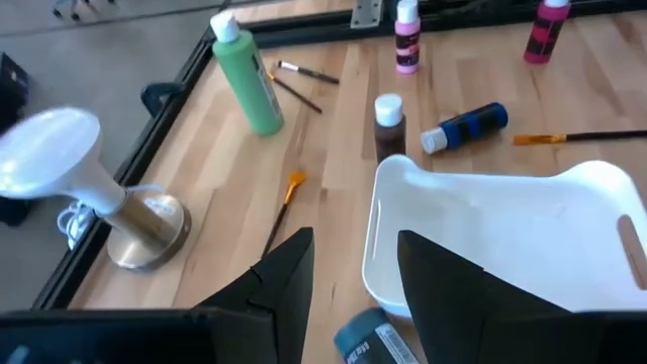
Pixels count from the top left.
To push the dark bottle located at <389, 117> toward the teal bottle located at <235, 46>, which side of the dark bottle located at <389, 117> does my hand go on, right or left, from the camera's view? right
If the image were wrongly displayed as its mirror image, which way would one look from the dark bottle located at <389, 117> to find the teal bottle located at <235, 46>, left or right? right
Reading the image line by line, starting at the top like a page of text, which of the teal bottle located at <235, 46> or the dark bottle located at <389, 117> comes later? the dark bottle
